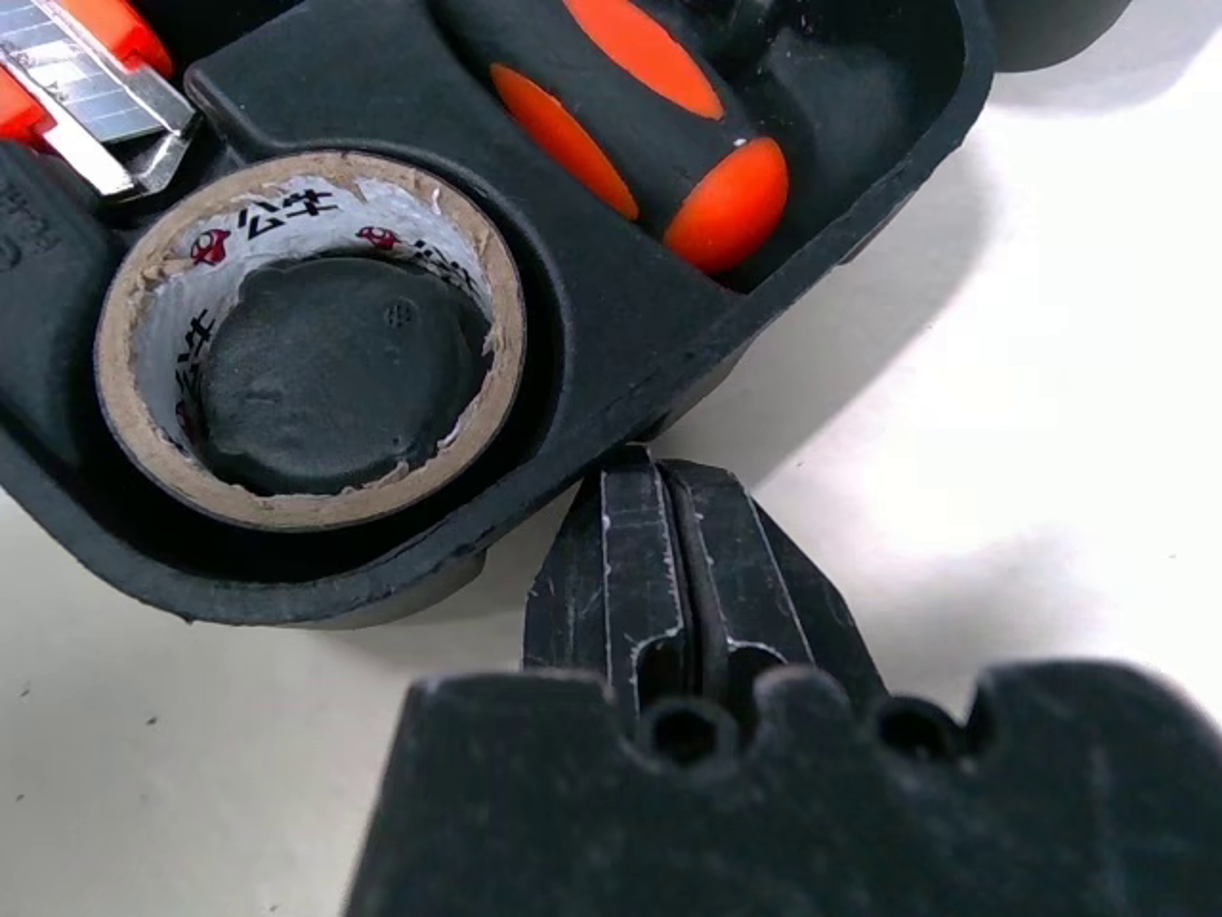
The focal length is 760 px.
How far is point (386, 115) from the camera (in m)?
0.11
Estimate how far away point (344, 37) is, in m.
0.12
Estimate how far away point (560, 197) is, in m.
0.11
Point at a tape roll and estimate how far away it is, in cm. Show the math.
Location: (298, 209)
Edge pixels: (98, 341), (524, 341)
Span in the image = 524 - 98 = 426 px
Real span ≈ 5.3 cm
Depth = focal length × real span / span in the image = 760 × 5.3 / 426 = 9.5 cm
